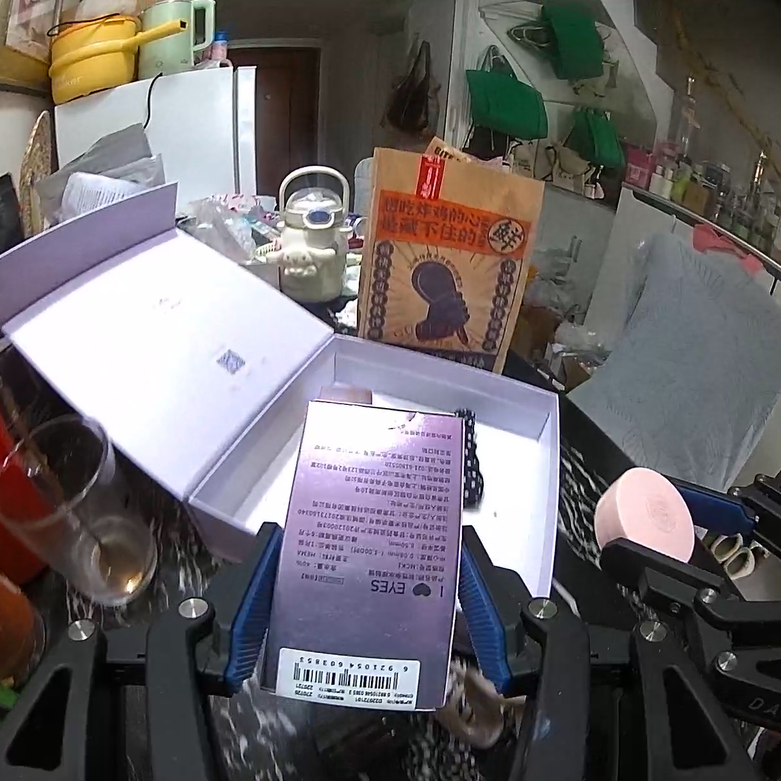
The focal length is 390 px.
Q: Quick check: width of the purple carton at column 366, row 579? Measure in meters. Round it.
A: Roughly 0.05 m.
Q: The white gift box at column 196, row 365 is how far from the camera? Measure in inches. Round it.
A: The camera is 11 in from the white gift box at column 196, row 365.
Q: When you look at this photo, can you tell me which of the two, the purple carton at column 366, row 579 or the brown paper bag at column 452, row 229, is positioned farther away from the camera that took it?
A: The farther one is the brown paper bag.
